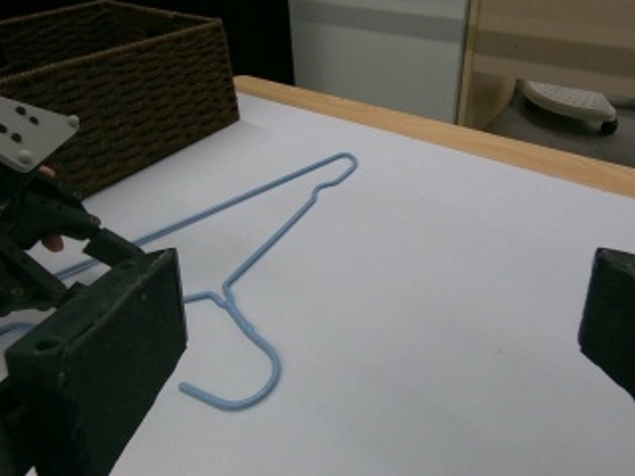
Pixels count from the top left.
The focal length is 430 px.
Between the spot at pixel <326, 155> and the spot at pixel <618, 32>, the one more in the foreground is the spot at pixel <326, 155>.
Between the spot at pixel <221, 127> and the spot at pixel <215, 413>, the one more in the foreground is the spot at pixel <215, 413>.
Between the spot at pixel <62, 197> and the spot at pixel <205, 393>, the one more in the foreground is the spot at pixel <205, 393>.
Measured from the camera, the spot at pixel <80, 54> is 62 centimeters away.
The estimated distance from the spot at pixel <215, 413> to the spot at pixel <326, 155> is 30 centimeters.
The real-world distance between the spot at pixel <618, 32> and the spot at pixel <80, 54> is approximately 126 centimeters.
